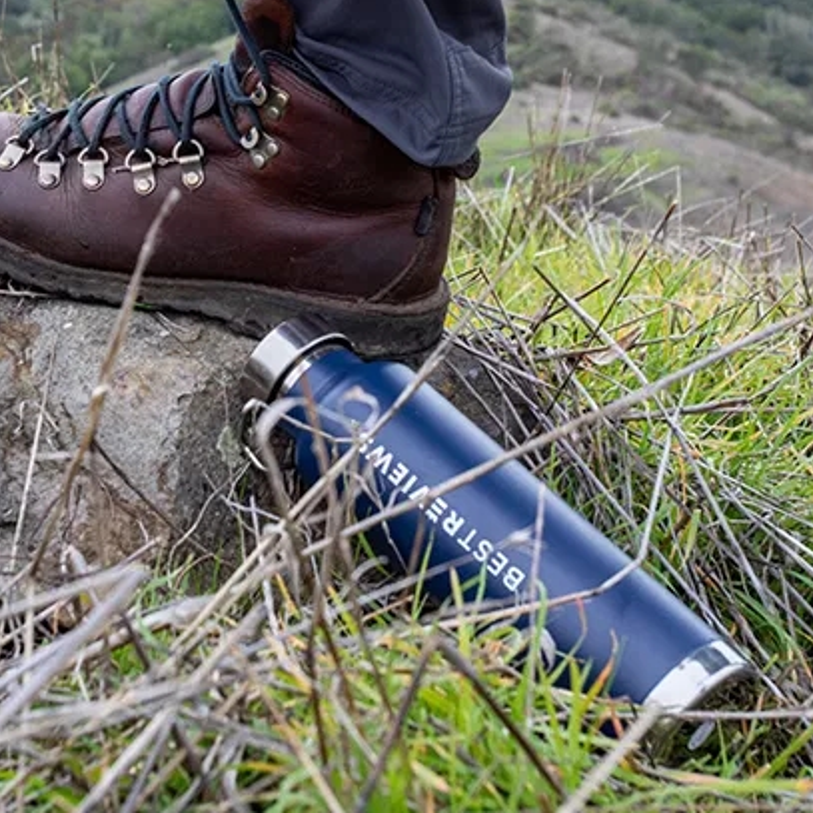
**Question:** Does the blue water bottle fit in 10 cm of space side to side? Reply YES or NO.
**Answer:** YES

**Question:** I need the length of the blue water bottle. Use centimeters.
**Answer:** 27.4 cm

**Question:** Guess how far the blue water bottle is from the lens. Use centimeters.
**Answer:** 90.9 cm

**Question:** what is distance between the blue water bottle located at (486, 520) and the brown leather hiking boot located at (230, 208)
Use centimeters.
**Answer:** 25.3 cm

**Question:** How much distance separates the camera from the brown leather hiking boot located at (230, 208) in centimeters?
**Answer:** 106.4 cm

